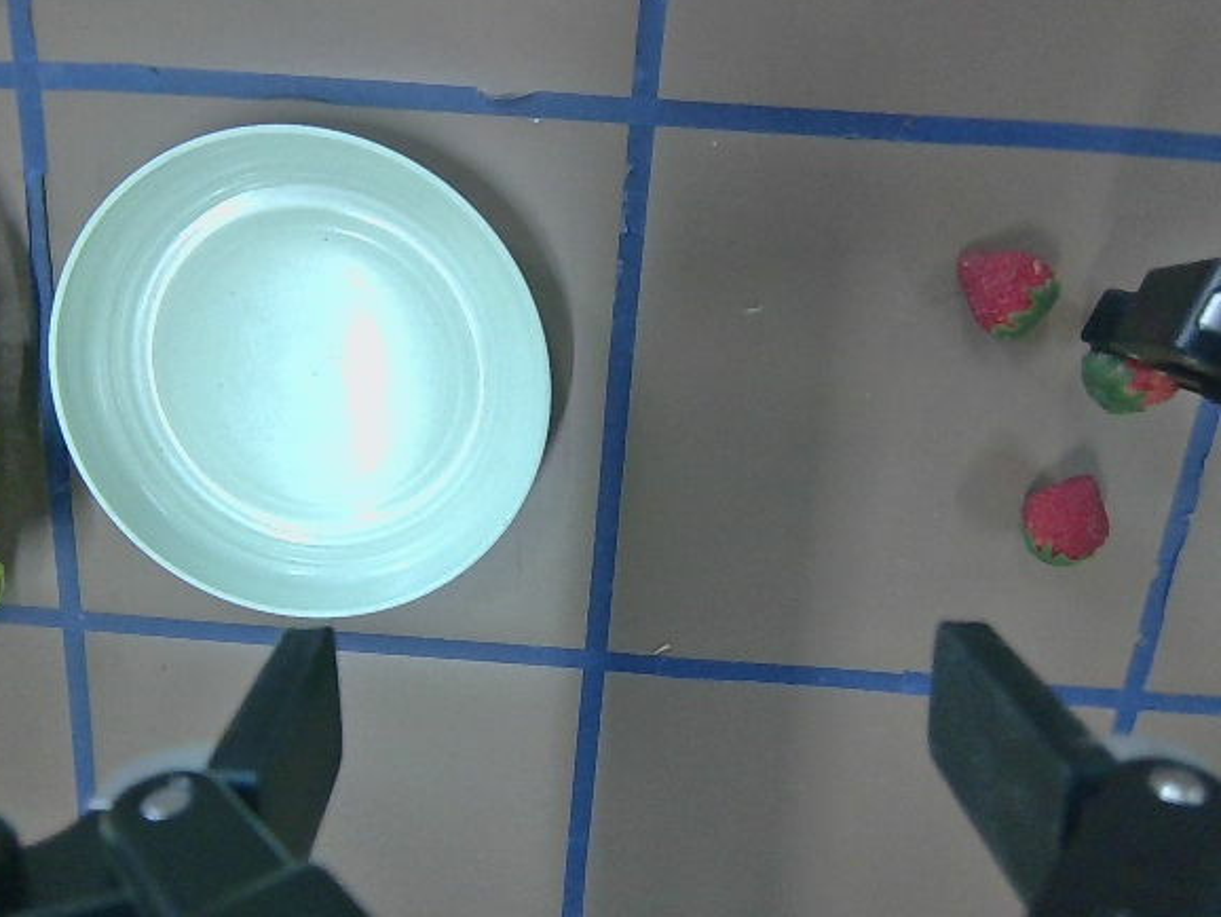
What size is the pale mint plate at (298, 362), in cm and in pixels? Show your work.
Physical span ~ 19.3 cm
Edges: (51, 370), (548, 370)
Span in pixels = 548 - 51 = 497 px
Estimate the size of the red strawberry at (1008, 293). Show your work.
Physical span ~ 3.1 cm
Edges: (1008, 252), (1008, 337)
Span in pixels = 337 - 252 = 85 px
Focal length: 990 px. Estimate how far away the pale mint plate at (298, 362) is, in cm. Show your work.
Distance from the camera = focal length * physical span / span in pixels = 990 * 19.3 / 497 = 38.4 cm
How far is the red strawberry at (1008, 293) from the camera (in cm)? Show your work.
Distance from the camera = focal length * physical span / span in pixels = 990 * 3.1 / 85 = 36.1 cm
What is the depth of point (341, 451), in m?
0.409
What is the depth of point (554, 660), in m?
0.442
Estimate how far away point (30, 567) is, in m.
0.439
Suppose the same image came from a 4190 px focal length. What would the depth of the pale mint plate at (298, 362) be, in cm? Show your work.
Distance from the camera = focal length * physical span / span in pixels = 4190 * 19.3 / 497 = 162.7 cm
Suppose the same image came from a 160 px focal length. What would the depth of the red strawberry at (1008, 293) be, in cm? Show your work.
Distance from the camera = focal length * physical span / span in pixels = 160 * 3.1 / 85 = 5.8 cm
